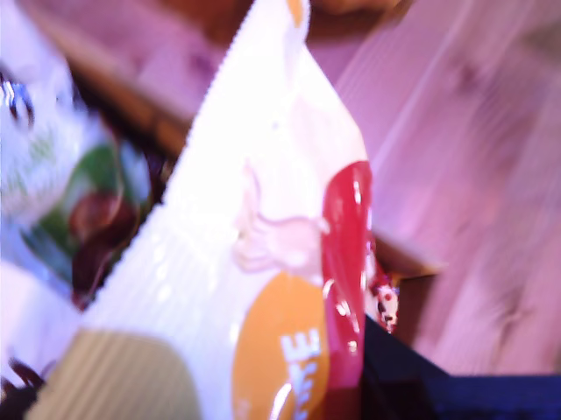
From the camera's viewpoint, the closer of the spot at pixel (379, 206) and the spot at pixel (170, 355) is the spot at pixel (170, 355).
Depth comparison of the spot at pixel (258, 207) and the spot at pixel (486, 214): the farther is the spot at pixel (486, 214).
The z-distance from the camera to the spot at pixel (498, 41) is 29 cm.
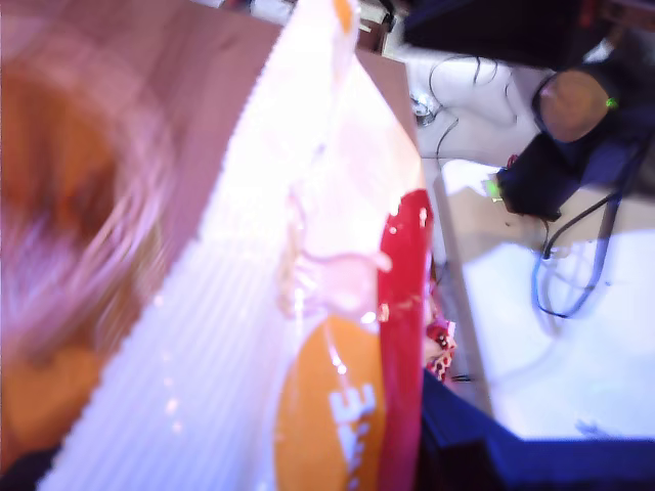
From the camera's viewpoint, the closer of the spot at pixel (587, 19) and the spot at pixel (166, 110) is the spot at pixel (587, 19).
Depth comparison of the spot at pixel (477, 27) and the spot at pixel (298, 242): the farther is the spot at pixel (477, 27).
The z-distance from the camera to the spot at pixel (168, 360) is 6 cm.
